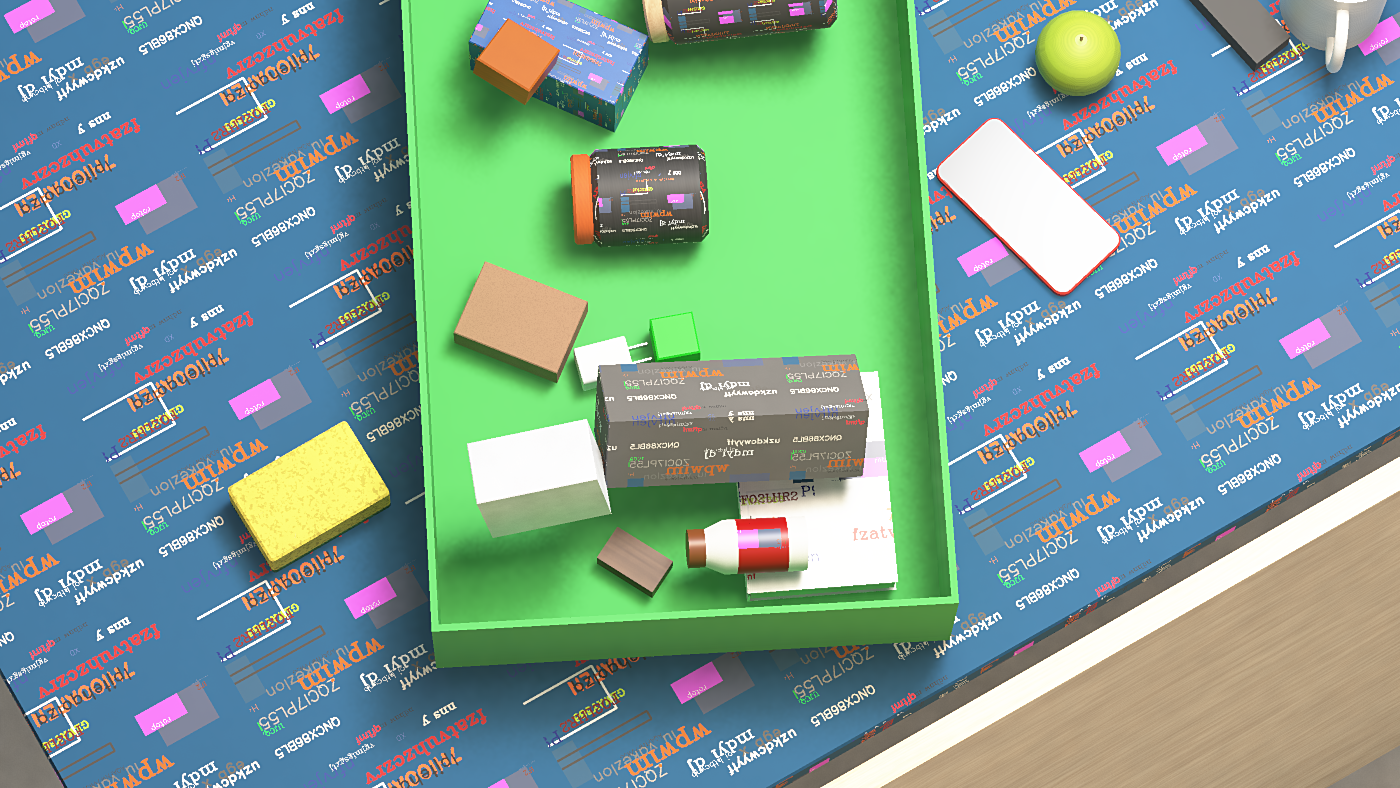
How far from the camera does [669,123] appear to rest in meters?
4.523

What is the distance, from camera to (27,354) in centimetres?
446.5

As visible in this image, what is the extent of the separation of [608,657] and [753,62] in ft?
1.650

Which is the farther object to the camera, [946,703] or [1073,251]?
[946,703]

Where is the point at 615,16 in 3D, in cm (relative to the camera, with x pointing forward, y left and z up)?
(454.7, 6.8, 30.3)

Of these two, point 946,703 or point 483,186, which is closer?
point 483,186

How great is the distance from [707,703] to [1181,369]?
0.463 metres

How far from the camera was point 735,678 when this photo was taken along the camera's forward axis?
4.401 m

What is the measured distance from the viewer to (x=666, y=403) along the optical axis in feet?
14.202

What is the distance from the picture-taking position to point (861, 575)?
439.6 centimetres

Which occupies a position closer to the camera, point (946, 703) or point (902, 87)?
point (902, 87)

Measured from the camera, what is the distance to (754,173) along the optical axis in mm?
4512

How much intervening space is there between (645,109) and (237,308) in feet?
1.190

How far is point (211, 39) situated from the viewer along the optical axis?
14.893 feet

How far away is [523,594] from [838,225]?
391 millimetres

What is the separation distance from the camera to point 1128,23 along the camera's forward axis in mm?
4556

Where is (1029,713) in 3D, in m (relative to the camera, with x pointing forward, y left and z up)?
(3.897, -0.227, -0.220)
